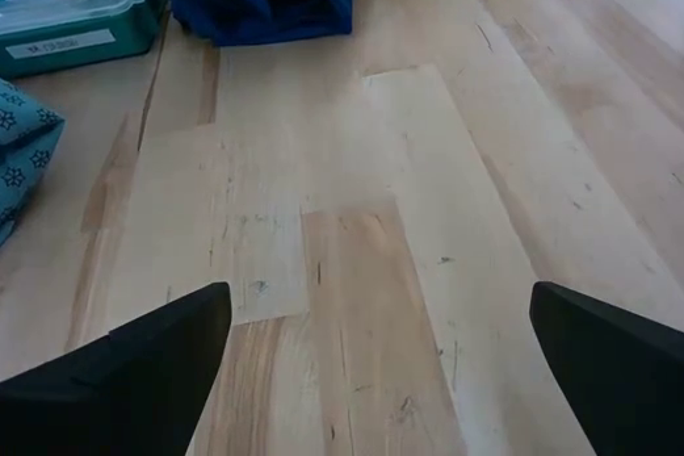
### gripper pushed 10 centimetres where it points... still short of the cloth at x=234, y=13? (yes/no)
Yes.

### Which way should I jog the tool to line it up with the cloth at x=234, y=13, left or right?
Left.

